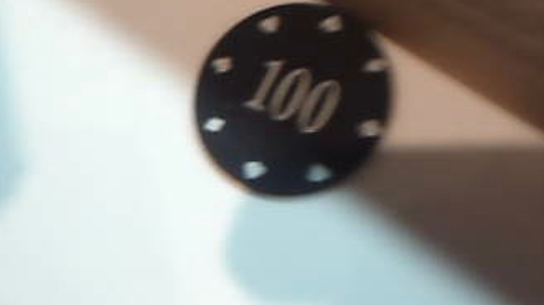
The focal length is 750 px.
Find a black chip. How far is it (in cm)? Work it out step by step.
Position in the image: (295, 91)
Edges: (196, 98), (389, 98)
Span in pixels = 389 - 196 = 193 px
Real span ≈ 3.7 cm
Depth = focal length · real span / span in pixels = 750 · 3.7 / 193 = 14.4 cm
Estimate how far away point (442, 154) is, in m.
0.134
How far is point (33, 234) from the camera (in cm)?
15.0
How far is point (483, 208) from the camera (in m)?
0.130
